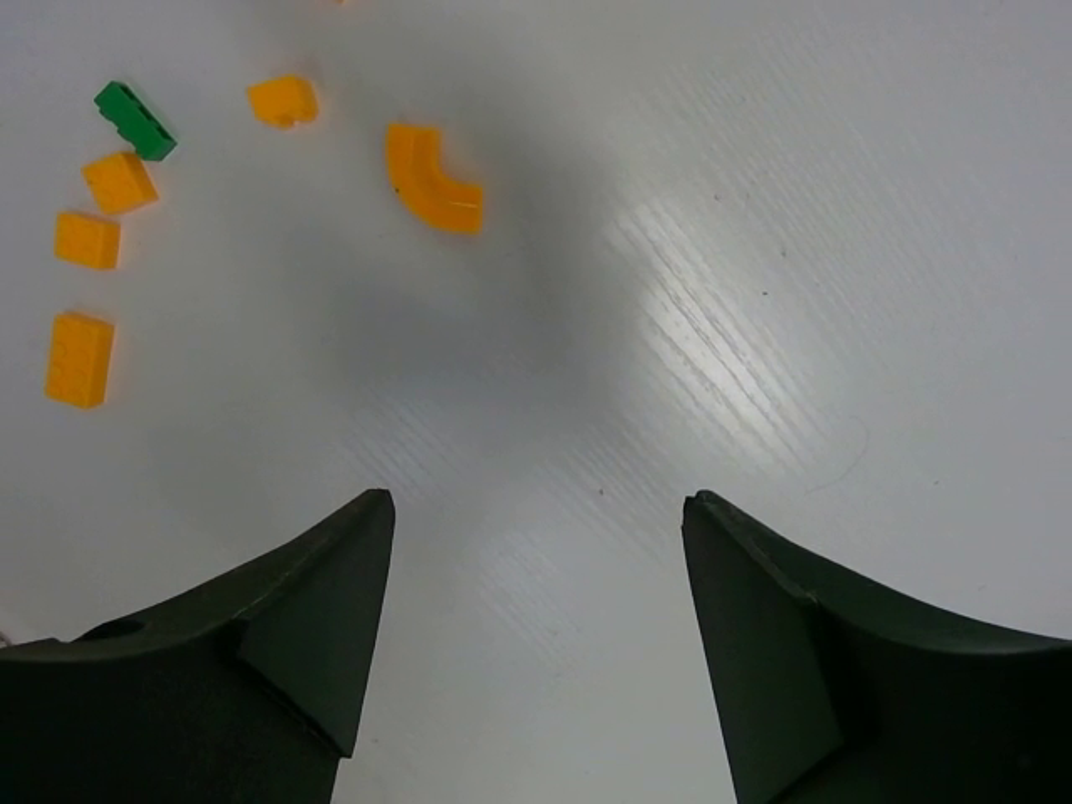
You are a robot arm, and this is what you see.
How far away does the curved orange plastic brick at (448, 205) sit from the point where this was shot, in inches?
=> About 8.6 inches
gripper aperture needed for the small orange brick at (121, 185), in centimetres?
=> About 1.8 centimetres
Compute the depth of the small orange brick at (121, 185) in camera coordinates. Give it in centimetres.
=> About 21.7 centimetres
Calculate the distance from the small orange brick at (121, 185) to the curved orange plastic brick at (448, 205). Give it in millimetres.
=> About 109 millimetres
